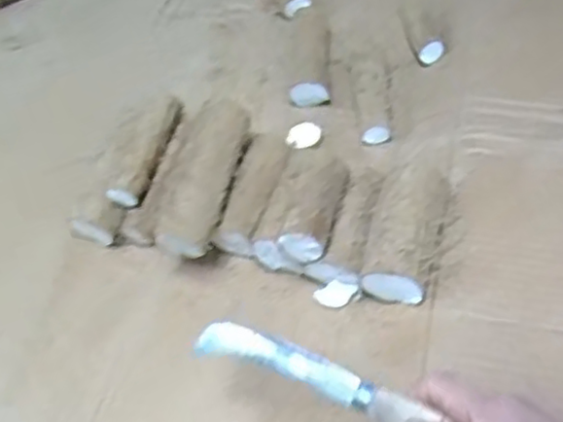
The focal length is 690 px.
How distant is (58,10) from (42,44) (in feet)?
0.182

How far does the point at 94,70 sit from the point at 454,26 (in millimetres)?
391

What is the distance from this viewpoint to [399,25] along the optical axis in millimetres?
740

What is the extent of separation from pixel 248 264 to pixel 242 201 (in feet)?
0.184

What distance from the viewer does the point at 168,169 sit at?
2.029 feet

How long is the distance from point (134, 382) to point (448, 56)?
1.437ft

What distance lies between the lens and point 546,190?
0.567m

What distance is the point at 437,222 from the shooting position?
0.545 m

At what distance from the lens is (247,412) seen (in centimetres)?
51.5

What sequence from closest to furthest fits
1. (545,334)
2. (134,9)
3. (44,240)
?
(545,334) → (44,240) → (134,9)

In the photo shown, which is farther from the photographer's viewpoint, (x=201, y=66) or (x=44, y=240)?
(x=201, y=66)

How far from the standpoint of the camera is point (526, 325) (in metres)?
0.502

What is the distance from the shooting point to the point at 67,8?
822 millimetres

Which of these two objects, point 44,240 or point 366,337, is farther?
point 44,240

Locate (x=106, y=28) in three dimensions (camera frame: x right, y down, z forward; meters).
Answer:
(-0.199, -0.208, 0.792)

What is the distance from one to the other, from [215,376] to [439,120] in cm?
32.0

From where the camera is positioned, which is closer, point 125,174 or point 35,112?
point 125,174

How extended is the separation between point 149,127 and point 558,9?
0.427 meters

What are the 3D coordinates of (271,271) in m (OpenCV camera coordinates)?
(-0.008, 0.052, 0.592)

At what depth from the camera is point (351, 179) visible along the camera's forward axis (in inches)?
23.31

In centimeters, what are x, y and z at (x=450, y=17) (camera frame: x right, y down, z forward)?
(18.0, -20.6, 72.4)

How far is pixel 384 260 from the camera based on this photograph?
1.706ft

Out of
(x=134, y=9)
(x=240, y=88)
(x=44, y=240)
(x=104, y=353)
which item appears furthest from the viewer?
(x=134, y=9)
